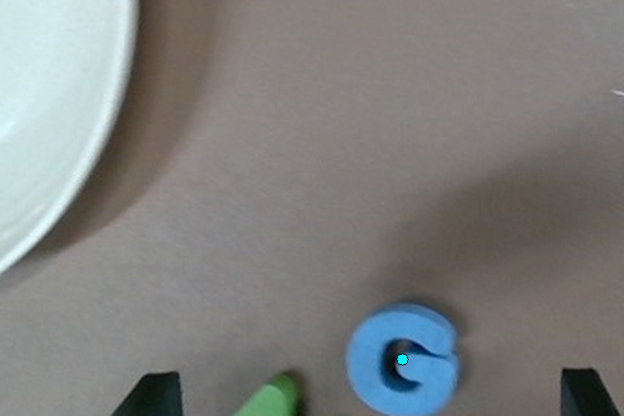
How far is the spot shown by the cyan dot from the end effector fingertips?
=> roughly 3.8 centimeters
